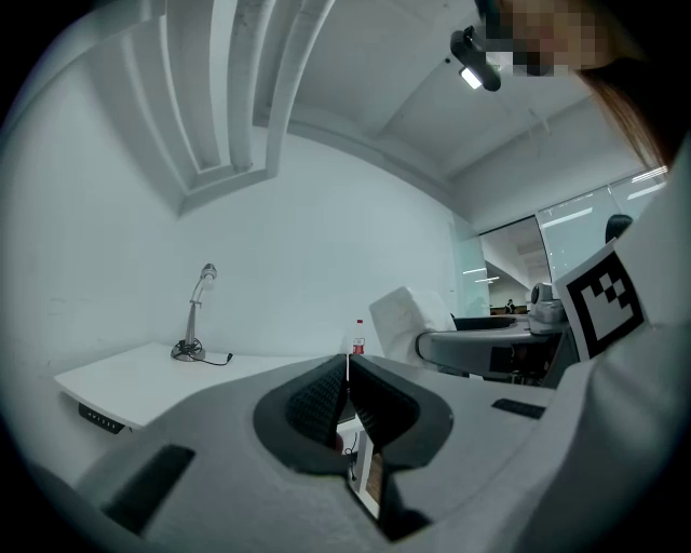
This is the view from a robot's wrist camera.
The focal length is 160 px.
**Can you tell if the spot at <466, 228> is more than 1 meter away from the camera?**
yes

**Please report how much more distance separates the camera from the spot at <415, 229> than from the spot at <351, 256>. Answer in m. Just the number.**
0.34

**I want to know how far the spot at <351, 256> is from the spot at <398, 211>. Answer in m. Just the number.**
0.70

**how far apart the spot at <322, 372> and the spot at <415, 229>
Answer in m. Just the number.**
1.58

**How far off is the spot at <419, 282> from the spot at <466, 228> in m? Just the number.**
1.42

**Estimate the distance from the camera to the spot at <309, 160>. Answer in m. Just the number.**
1.09

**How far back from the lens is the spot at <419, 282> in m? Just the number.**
1.33

